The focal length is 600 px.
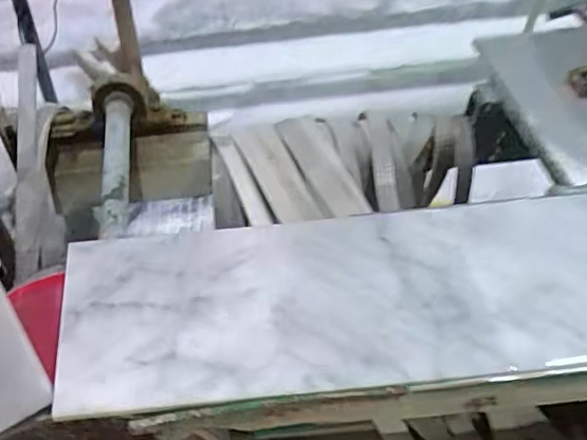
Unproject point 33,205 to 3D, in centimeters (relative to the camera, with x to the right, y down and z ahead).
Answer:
(-46.4, -2.4, 102.0)

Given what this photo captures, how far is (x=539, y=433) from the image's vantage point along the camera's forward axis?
80.3cm

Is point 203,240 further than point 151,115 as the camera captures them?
No

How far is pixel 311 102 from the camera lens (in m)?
2.315

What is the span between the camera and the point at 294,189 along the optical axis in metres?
1.076

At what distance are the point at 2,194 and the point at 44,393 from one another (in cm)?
133.4

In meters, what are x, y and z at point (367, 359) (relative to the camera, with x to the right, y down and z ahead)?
(0.064, 0.126, 0.536)

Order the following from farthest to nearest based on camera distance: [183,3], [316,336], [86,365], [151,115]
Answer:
1. [183,3]
2. [151,115]
3. [316,336]
4. [86,365]

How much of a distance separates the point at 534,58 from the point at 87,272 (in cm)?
91.1

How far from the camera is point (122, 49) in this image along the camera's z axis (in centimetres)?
198.0

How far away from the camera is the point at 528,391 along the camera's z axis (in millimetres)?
560

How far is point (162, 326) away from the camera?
0.547 meters

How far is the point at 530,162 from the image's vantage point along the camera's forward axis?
1.371m

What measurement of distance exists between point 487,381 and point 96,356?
34.7cm

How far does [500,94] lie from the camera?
3.971ft

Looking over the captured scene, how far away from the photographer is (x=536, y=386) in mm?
558

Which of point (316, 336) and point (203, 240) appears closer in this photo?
point (316, 336)

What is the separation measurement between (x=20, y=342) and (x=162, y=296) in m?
0.138

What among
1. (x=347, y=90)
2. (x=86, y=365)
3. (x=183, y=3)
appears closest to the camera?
(x=86, y=365)

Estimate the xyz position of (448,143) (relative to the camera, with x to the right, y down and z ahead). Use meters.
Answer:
(0.317, -0.154, 1.326)

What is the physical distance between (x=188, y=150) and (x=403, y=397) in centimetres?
76.8

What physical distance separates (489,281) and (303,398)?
227mm

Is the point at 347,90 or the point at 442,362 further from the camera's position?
the point at 347,90
